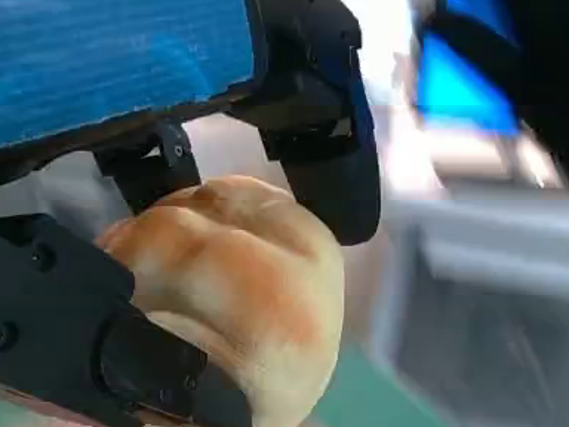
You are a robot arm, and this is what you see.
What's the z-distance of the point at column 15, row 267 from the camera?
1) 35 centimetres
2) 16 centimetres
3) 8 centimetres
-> 3
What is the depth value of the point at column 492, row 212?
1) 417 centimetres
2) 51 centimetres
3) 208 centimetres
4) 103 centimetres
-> 4
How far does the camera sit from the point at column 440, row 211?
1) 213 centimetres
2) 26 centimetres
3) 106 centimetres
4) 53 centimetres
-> 3
